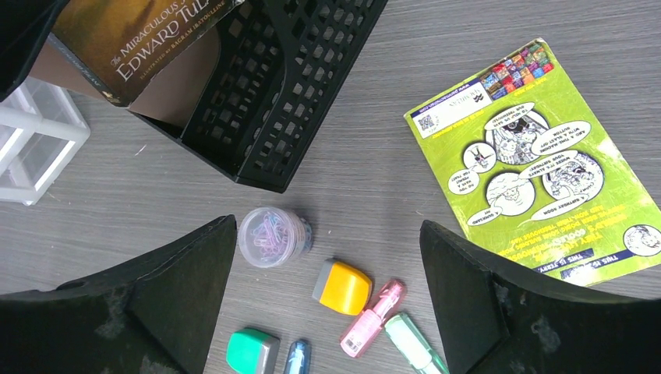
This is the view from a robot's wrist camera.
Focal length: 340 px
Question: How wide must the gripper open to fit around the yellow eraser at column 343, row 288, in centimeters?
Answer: 5

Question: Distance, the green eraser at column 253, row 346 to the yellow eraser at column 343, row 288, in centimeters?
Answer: 12

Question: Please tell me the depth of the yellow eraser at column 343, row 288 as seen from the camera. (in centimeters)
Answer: 33

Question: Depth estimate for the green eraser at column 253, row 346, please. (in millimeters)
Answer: 353

